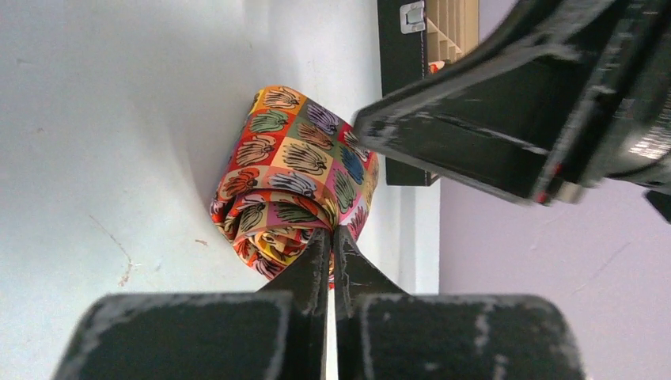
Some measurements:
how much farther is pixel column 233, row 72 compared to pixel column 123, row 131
4.9 centimeters

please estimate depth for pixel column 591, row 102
13.7 centimeters

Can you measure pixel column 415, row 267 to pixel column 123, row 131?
44.4 centimeters

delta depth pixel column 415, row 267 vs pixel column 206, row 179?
34.1 centimeters

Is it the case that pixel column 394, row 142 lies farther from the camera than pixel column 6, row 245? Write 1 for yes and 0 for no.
1

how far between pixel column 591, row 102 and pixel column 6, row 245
21.0 centimeters

